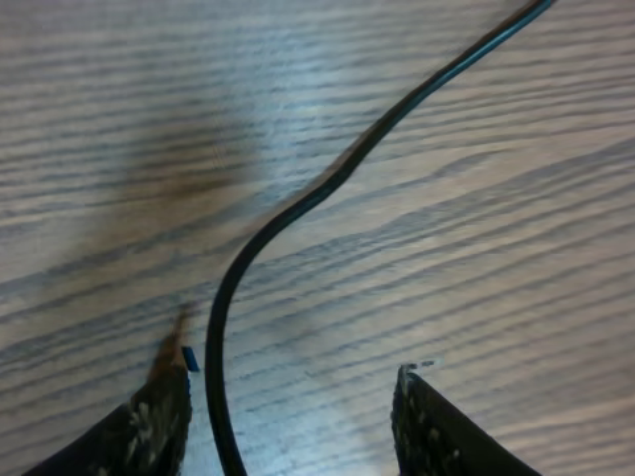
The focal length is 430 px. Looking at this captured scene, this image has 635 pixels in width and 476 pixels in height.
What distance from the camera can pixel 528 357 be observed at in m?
0.186

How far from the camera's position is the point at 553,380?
191mm

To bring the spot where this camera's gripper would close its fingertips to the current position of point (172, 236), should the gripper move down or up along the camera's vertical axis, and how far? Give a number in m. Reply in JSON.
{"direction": "up", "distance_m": 0.035}

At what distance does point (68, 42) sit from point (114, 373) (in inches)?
4.38

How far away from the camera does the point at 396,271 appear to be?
166 millimetres

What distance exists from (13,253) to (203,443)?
96mm

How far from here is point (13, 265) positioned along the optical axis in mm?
137

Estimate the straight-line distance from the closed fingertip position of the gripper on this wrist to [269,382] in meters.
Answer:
0.073

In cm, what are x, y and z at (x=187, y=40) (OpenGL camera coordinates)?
(-4.2, 6.4, -13.6)

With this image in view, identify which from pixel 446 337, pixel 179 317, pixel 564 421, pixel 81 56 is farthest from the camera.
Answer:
pixel 564 421

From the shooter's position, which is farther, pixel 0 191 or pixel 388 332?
pixel 388 332

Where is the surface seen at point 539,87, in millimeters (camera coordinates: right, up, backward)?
(84, 57, -165)

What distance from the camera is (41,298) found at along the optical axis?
140mm

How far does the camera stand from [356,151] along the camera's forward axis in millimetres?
154

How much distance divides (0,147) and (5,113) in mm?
11

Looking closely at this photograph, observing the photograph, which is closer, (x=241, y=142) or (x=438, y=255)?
(x=241, y=142)

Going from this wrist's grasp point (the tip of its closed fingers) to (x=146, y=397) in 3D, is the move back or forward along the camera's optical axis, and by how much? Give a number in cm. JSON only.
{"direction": "back", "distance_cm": 2.0}

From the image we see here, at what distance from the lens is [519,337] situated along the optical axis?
0.183 m

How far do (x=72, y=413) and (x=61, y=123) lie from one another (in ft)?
0.332

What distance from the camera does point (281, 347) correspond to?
162 millimetres

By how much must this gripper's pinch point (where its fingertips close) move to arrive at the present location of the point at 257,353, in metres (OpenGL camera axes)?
(-0.017, -0.009, -0.065)

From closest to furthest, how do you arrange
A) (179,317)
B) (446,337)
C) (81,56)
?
(81,56) < (179,317) < (446,337)

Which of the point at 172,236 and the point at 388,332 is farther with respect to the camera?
the point at 388,332

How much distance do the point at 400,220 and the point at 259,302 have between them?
6.0 centimetres

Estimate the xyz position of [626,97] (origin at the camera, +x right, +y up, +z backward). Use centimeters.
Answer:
(12.2, 5.6, -17.4)

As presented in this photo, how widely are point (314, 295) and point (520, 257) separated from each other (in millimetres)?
86

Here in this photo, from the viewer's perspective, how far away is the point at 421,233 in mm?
166
